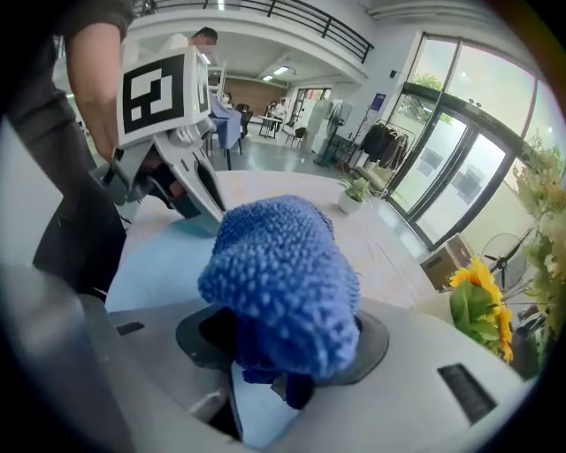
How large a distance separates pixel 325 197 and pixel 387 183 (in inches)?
121.21

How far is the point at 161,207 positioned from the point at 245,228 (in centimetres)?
20.4

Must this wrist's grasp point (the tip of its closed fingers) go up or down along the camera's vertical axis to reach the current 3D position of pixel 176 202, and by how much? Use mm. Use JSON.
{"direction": "up", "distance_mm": 75}

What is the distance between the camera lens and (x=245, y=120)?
2.720 meters

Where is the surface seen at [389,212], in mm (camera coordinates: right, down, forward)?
(2143, -206, 2248)

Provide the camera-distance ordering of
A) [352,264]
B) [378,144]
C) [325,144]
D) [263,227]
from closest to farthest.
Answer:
[263,227] < [352,264] < [378,144] < [325,144]

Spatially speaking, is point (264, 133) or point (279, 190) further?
point (264, 133)

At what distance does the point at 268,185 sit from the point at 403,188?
3.261 metres

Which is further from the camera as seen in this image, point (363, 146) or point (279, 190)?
point (363, 146)

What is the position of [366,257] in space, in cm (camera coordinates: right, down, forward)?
(17.2, 7.1, 24.2)

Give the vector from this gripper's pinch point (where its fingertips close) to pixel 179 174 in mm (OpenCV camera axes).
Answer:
(-97, -102, 4)

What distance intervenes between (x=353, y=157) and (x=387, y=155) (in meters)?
1.092

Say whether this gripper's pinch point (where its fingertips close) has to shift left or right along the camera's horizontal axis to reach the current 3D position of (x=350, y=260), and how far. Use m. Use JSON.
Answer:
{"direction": "right", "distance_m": 0.134}

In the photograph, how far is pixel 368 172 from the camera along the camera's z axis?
113.66 inches

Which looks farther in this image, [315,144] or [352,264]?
[315,144]

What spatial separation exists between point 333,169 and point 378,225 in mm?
3342

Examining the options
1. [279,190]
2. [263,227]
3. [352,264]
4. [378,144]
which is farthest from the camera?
[378,144]

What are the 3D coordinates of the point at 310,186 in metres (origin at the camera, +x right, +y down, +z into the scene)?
(0.081, -0.104, 0.367)

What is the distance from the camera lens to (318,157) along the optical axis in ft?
11.076

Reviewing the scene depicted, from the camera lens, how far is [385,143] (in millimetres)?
1996

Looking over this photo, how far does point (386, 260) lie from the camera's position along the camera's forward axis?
0.824 ft

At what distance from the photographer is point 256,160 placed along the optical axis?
8.163 ft

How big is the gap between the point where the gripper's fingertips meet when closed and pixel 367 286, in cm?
18.7

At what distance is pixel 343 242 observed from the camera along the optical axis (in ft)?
0.836

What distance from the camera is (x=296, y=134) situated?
156.64 inches

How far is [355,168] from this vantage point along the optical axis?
305.0 centimetres

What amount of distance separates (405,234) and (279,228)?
9.321ft
